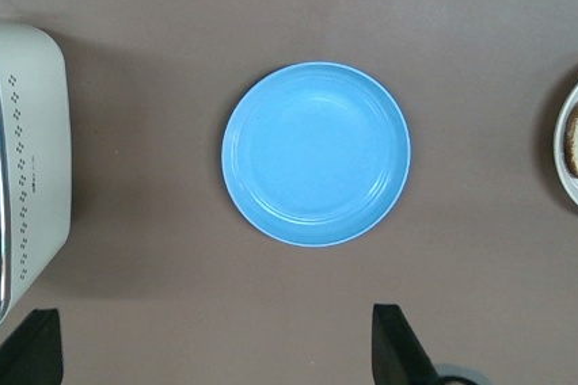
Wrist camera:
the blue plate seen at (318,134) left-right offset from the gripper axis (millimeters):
right: 78
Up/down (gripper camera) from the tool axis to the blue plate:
up
